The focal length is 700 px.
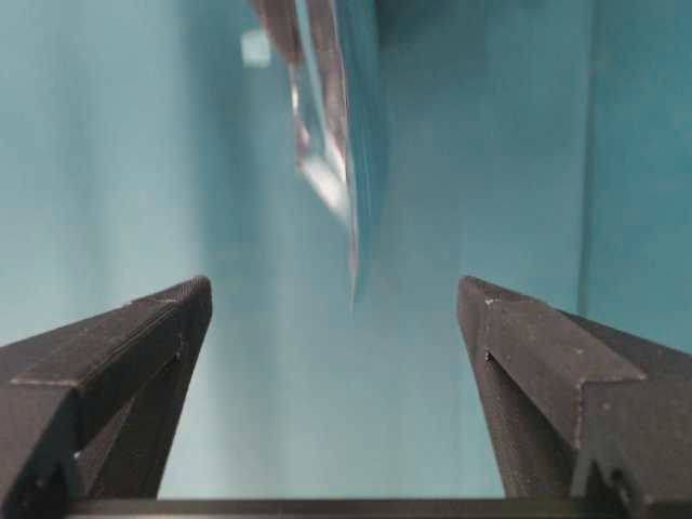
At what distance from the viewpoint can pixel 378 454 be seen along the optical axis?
378 millimetres

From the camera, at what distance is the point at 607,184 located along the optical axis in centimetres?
33.9

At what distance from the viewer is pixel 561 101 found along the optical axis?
0.325 metres

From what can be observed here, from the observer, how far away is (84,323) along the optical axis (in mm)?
119

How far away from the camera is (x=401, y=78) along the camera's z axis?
31.7cm

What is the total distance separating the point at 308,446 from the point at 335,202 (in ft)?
0.436

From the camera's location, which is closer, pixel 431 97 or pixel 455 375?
pixel 431 97

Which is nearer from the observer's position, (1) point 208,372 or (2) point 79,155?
(2) point 79,155

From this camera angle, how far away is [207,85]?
313 millimetres

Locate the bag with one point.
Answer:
(336, 130)

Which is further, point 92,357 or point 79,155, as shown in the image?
point 79,155

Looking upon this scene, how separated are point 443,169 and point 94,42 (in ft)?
0.544

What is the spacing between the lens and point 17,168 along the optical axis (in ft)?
1.049

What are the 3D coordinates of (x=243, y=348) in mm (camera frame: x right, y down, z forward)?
(-49, 40, 355)

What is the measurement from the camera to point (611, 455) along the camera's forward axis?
86mm

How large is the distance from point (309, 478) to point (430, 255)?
13.9cm

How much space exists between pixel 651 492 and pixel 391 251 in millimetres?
268

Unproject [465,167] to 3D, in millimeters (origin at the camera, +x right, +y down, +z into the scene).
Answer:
(58, -49, 332)
